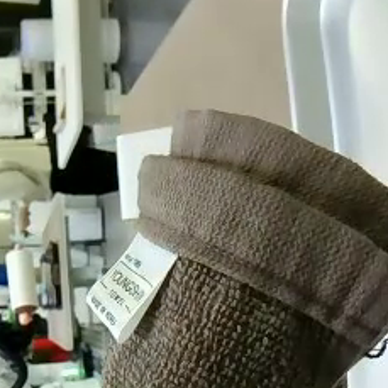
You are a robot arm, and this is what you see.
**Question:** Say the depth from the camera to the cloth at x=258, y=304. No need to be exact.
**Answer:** roughly 11 centimeters

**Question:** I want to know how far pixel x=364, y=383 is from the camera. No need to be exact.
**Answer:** roughly 40 centimeters

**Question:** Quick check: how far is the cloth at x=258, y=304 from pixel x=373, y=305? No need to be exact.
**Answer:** roughly 2 centimeters

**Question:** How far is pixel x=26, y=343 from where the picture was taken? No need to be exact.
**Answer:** roughly 122 centimeters

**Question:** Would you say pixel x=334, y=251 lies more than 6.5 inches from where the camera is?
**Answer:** no

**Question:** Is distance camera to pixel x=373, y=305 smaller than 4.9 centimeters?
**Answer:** no

